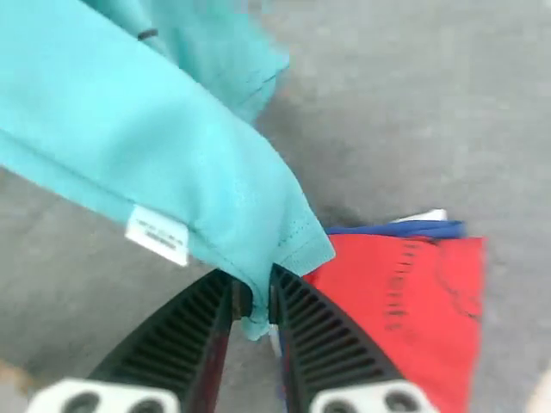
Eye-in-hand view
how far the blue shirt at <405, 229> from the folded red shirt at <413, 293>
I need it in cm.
5.2
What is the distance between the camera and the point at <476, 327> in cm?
32.6
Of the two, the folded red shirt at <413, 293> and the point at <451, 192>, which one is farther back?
point at <451, 192>
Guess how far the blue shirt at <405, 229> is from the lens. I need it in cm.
32.1
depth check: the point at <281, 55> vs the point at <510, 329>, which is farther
point at <510, 329>
